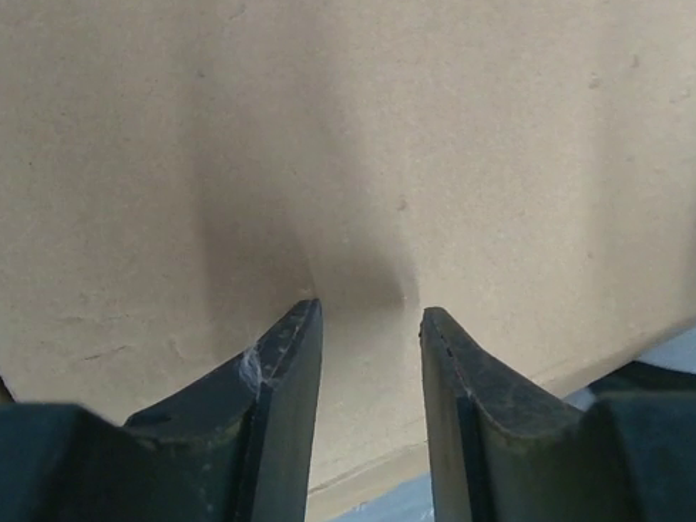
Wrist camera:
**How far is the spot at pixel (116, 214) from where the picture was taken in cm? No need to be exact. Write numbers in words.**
Fifteen centimetres

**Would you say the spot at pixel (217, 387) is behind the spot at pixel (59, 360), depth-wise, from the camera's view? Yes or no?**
No

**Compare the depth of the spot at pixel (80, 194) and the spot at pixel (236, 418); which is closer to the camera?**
The spot at pixel (236, 418)

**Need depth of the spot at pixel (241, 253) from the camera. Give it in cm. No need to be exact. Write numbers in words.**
Sixteen centimetres

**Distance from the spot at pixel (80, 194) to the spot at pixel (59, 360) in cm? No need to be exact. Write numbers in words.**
Four centimetres

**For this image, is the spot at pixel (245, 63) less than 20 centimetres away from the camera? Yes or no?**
Yes

